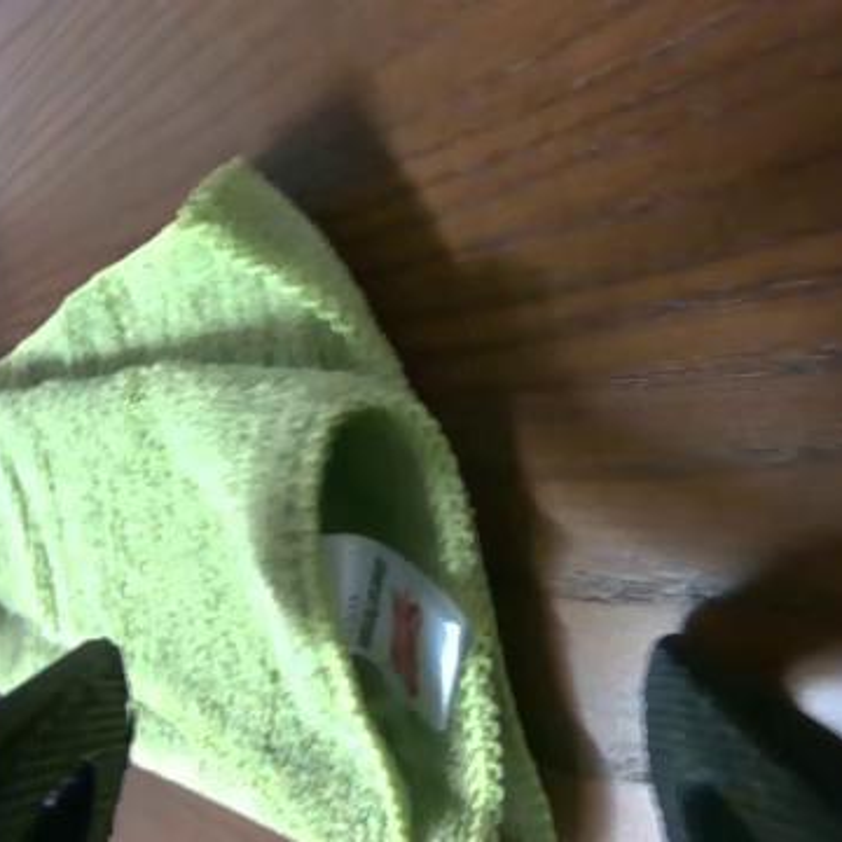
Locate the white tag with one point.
(398, 618)
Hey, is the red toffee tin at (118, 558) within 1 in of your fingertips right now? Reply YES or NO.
There isn't a red toffee tin in this view.
